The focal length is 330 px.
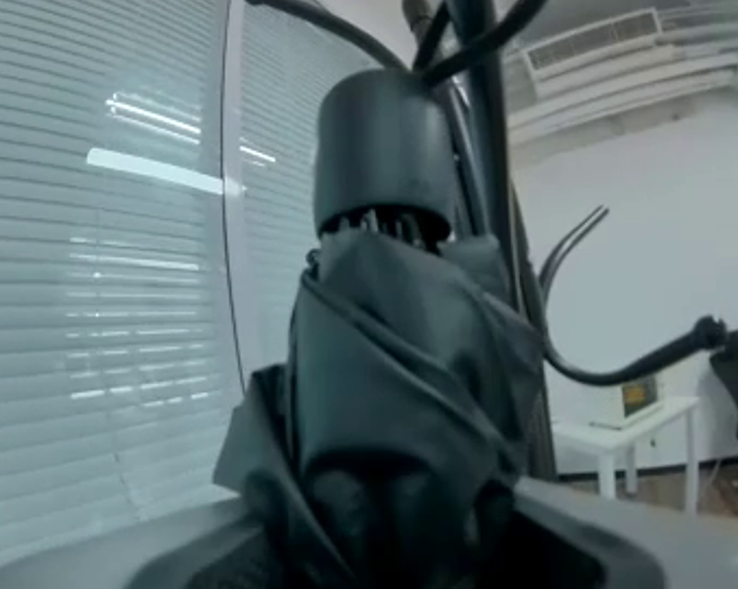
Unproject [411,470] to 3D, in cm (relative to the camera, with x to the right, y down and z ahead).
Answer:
(1.0, 4.0, 6.9)

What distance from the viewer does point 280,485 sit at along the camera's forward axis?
2.96 inches

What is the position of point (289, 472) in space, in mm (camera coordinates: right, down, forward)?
(-21, 46, 77)

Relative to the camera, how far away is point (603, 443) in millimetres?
1412

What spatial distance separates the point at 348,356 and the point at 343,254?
0.092 feet

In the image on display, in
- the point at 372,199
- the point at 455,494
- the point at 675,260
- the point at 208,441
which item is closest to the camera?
the point at 455,494

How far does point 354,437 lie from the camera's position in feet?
0.24

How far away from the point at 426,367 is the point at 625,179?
2958 mm

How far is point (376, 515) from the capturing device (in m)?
0.07

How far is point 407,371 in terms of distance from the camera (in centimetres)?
7.4

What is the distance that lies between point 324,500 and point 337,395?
27mm

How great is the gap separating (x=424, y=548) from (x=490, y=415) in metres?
0.04

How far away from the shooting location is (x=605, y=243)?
7.037 ft

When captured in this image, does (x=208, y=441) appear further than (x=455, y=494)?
Yes

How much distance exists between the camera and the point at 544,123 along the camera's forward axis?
228.4 cm

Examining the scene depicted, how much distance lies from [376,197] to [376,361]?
51 millimetres

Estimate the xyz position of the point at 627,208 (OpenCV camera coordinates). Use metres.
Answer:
(1.934, -0.686, 2.086)

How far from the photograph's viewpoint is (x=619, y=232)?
6.909 feet

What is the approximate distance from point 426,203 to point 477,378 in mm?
54

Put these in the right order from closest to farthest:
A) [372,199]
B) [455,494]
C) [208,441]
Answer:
[455,494] < [372,199] < [208,441]

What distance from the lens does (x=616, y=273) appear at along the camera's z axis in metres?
2.09

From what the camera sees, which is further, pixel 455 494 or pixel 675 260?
pixel 675 260

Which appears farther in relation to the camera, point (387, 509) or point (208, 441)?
point (208, 441)
